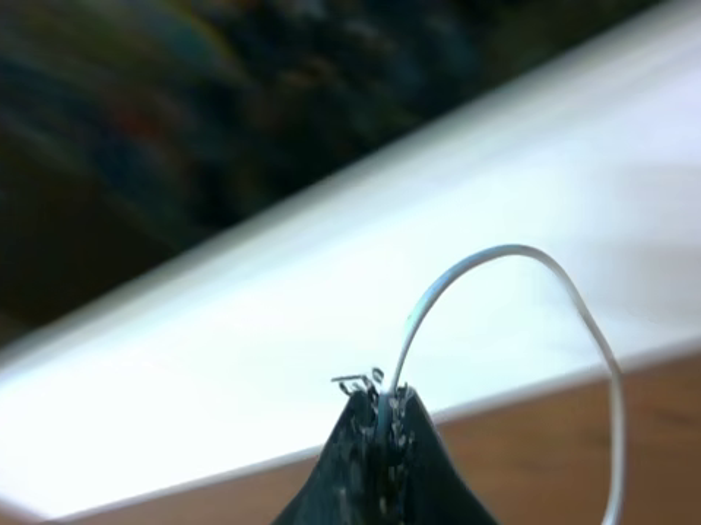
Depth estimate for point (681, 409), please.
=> About 0.499 meters.
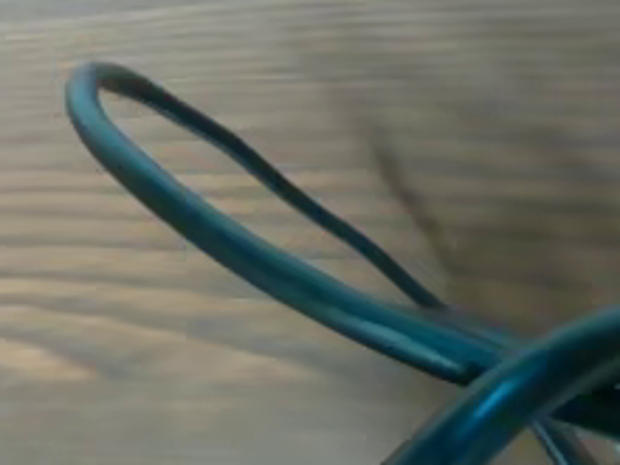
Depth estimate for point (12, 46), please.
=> About 0.350 meters.
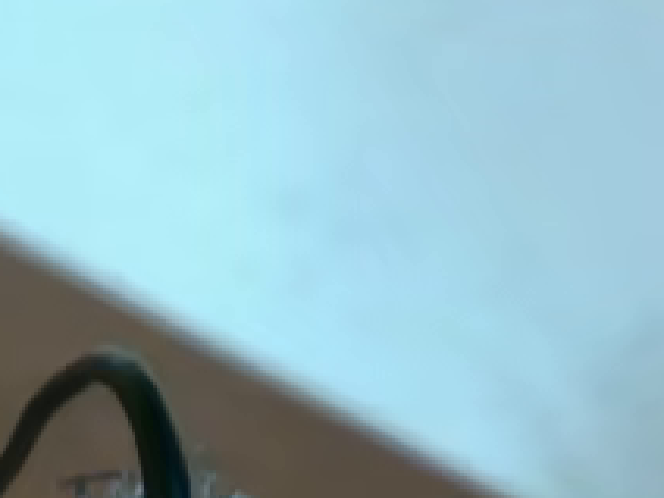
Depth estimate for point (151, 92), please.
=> About 0.629 meters.
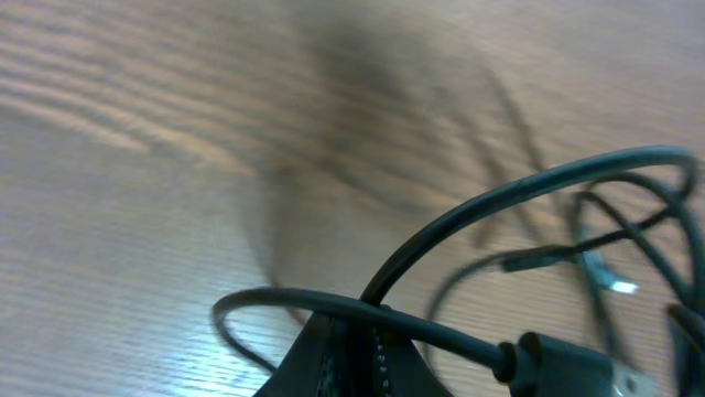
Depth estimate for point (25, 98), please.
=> About 0.188 meters.
